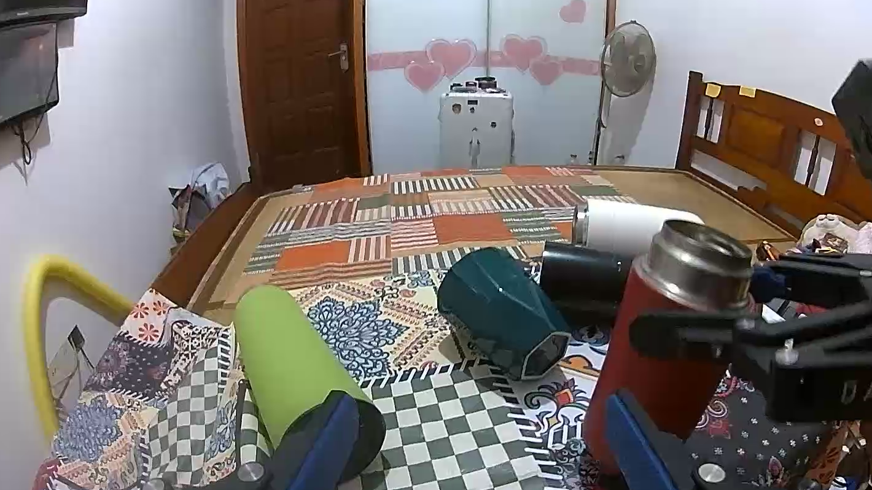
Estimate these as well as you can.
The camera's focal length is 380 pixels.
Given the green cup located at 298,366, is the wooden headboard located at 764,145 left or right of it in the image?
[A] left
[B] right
[B] right
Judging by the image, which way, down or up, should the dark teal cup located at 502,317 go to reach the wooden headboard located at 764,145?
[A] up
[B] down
[A] up
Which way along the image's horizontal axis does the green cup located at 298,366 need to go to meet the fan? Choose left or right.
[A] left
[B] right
[B] right
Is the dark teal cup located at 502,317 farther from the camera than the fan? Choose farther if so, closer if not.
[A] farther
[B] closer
[B] closer
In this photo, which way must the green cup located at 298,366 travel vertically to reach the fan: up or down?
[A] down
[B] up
[B] up
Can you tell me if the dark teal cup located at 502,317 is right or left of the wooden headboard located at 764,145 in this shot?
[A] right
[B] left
[B] left
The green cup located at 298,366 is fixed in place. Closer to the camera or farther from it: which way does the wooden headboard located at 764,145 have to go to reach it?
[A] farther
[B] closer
[B] closer
